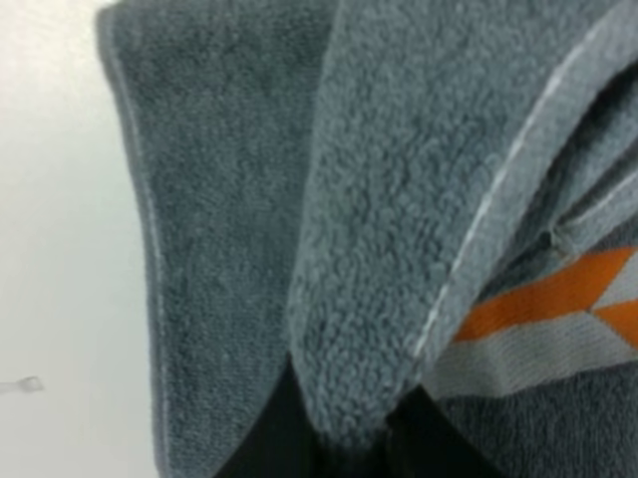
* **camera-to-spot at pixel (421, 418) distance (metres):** 0.09
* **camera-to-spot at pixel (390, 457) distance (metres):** 0.09
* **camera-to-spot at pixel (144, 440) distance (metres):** 0.23
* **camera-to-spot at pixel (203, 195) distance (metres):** 0.18
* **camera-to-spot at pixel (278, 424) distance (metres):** 0.09
